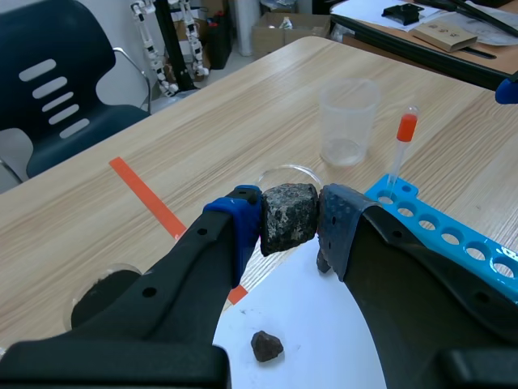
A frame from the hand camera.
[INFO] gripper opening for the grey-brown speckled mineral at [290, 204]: 2.5cm.
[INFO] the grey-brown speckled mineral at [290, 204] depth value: 13.6cm.
